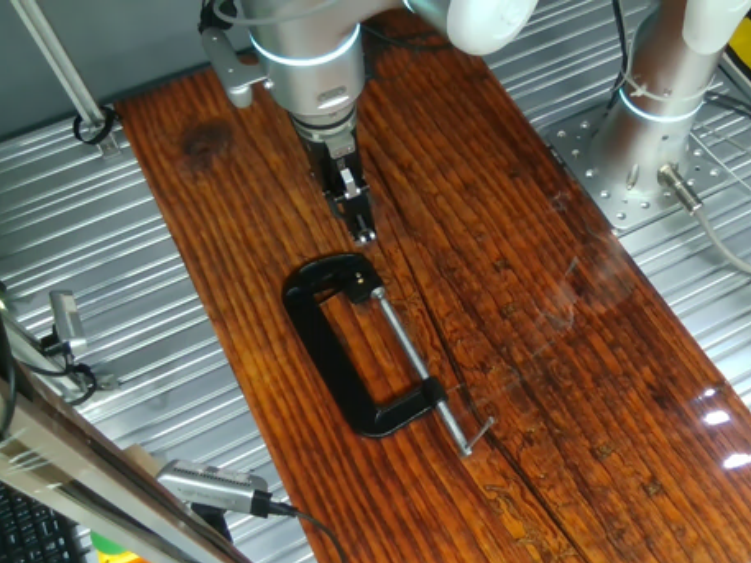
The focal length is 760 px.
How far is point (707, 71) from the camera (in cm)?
101.6
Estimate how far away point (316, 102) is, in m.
0.73
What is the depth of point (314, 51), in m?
0.67
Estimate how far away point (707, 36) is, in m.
0.94
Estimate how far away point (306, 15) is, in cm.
63.6
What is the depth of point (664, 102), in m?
1.05
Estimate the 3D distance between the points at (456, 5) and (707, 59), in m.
0.50
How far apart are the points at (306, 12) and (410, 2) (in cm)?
9.0
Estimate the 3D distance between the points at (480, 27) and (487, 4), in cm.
2.0
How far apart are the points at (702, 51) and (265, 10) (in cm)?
58.4
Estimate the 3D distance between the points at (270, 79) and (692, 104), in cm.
61.6
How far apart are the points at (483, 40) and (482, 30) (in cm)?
1.2
